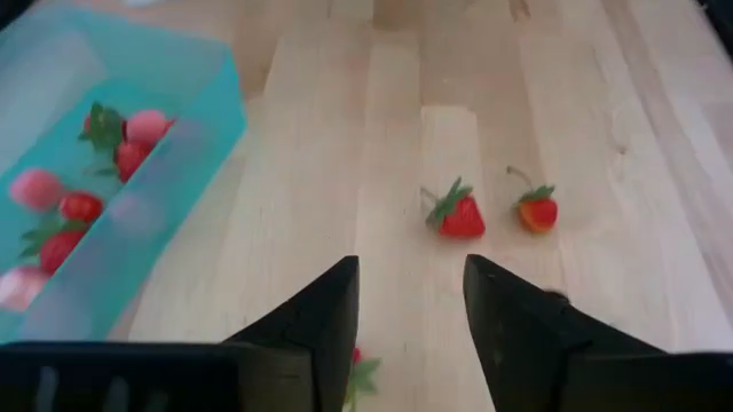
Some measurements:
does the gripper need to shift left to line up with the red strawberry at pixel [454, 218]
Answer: No
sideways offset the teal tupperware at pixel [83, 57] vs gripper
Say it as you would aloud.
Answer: Left twenty-seven centimetres
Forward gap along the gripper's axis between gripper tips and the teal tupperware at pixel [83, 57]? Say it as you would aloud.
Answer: Twenty-seven centimetres
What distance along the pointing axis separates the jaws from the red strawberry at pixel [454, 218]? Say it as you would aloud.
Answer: Thirteen centimetres
